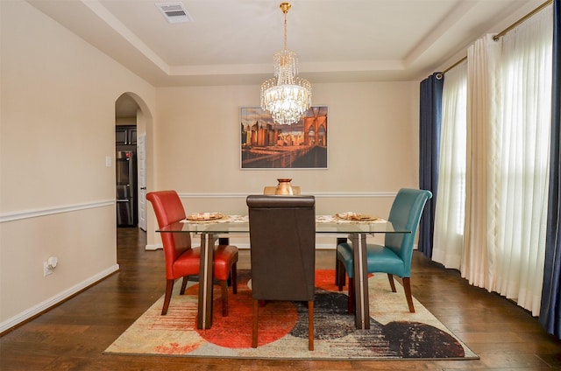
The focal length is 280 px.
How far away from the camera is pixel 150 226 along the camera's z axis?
168 inches

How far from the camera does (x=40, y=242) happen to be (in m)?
2.33

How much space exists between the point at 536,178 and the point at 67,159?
4010 mm

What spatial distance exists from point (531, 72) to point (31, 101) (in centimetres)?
402

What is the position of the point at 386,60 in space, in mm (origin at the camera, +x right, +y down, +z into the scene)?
(1397, -1652, 3693)

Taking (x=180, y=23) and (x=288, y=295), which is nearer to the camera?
(x=288, y=295)

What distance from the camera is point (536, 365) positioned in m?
1.64

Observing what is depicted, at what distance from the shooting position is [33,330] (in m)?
2.04

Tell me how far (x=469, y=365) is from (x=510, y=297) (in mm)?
1169

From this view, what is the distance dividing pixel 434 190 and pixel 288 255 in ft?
8.91

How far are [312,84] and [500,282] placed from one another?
129 inches

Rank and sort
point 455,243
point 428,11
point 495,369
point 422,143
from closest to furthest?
point 495,369
point 428,11
point 455,243
point 422,143

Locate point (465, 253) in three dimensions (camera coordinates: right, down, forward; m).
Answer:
(1.92, 0.71, 2.91)

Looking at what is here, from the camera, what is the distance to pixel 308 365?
1651 mm

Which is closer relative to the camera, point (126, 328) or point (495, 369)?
point (495, 369)

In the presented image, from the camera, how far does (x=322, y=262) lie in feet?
12.0

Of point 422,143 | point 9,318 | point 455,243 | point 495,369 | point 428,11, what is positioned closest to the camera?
point 495,369

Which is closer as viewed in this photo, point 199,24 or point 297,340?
point 297,340

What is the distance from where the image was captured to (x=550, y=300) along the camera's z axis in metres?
1.86

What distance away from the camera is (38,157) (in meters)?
2.31

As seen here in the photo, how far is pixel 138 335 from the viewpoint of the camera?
1.95m

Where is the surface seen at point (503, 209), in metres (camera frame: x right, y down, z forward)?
(1.99, 0.22, 2.49)

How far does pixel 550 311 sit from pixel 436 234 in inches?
66.6
